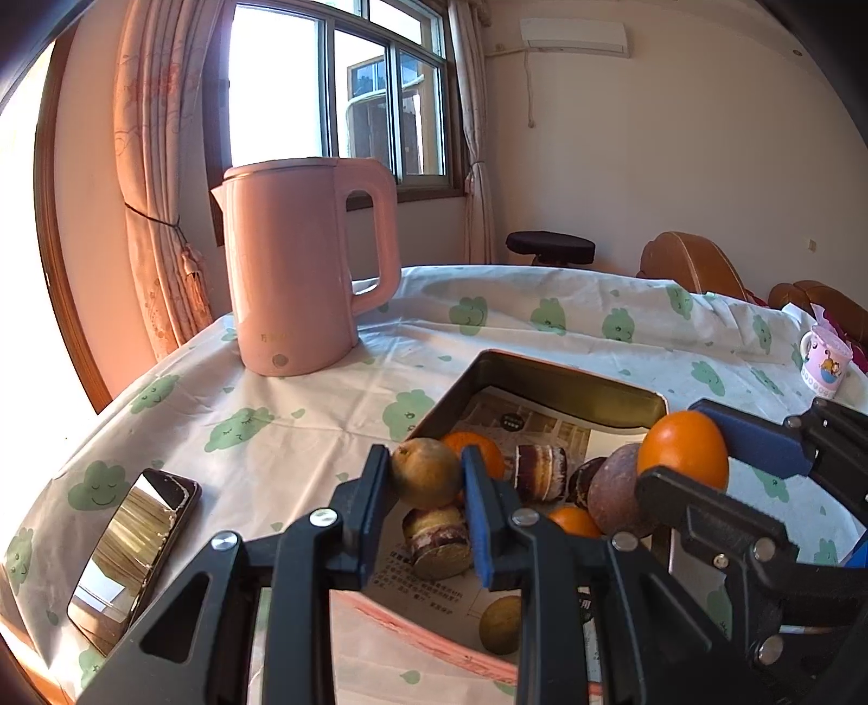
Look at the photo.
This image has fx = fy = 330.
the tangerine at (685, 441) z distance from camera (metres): 0.077
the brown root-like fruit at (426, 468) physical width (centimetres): 2.3
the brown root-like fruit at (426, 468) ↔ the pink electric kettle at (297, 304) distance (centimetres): 24.5
